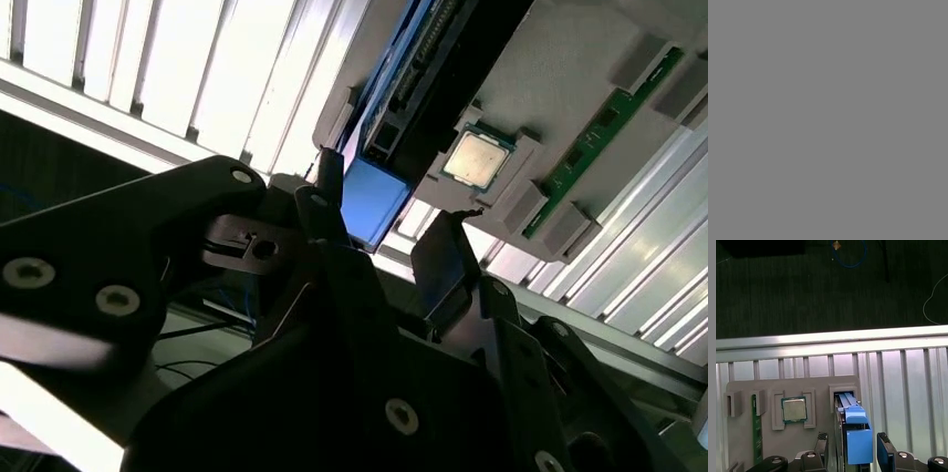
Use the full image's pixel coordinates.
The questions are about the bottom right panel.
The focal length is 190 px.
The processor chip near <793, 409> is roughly 0.035 m across.
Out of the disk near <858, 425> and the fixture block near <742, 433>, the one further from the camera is the fixture block.
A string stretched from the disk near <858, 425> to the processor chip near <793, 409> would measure 0.149 m.
